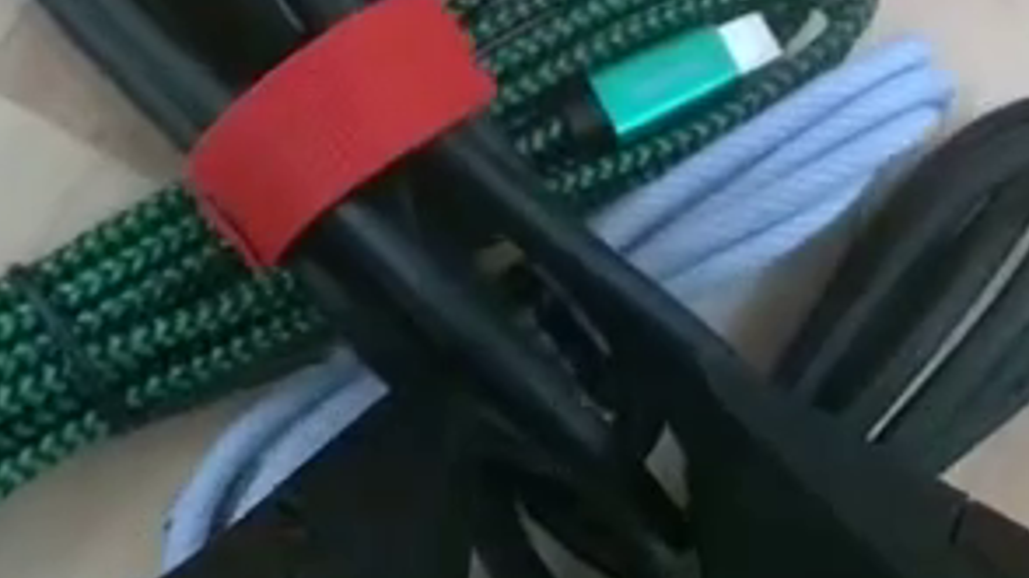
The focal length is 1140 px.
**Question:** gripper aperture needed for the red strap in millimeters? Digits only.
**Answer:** 13

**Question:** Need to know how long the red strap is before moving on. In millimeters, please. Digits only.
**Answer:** 27

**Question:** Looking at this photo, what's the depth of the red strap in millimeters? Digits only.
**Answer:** 95

